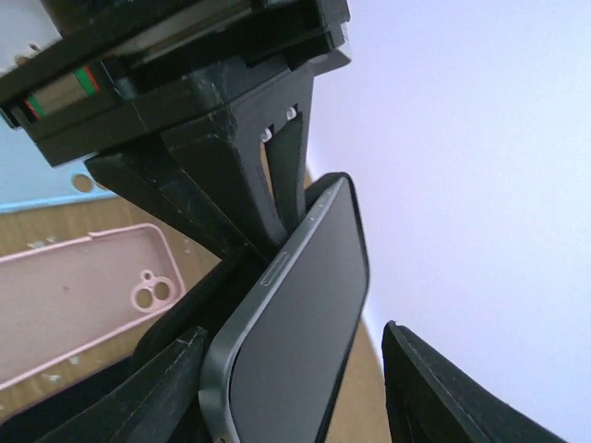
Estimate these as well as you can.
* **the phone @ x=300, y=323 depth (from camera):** 11 centimeters
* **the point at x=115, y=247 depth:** 29 centimeters
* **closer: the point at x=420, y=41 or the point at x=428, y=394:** the point at x=428, y=394
